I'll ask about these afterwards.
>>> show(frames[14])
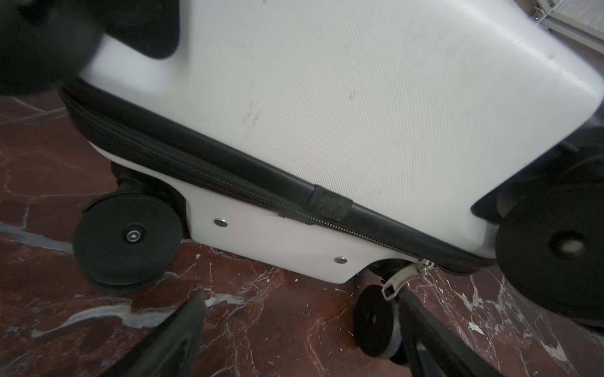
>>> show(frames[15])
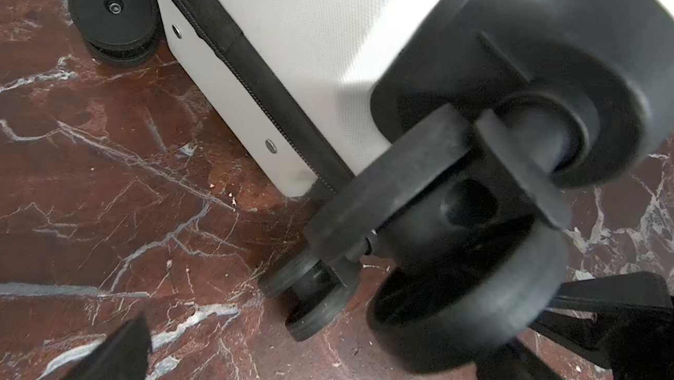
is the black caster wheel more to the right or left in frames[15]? Left
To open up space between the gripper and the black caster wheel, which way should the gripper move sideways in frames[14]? Right
